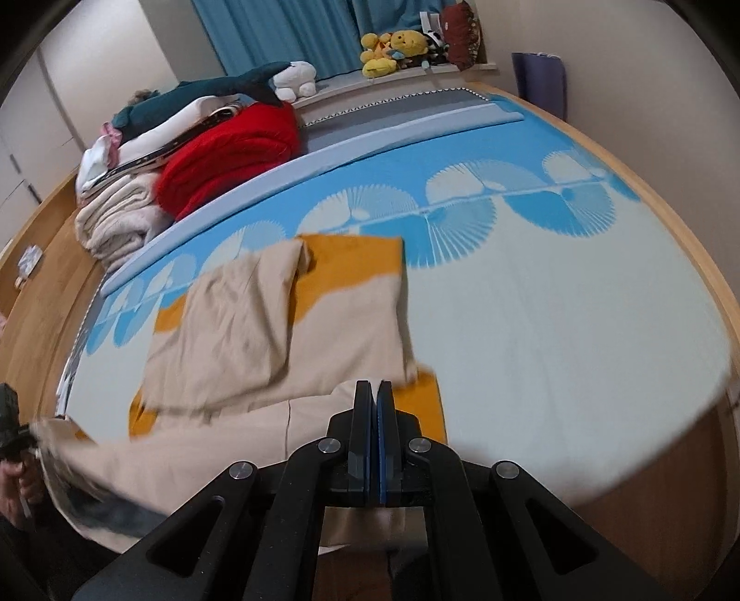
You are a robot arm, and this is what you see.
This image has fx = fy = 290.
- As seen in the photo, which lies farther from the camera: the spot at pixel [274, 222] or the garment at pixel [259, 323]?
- The spot at pixel [274, 222]
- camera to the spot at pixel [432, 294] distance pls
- Roughly 41 centimeters
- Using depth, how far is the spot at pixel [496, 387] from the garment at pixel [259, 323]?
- Roughly 37 centimeters
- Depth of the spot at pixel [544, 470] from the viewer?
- Roughly 24 centimeters
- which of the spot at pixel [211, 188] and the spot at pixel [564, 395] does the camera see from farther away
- The spot at pixel [211, 188]
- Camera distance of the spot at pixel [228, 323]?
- Roughly 48 centimeters
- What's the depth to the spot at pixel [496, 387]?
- Roughly 32 centimeters
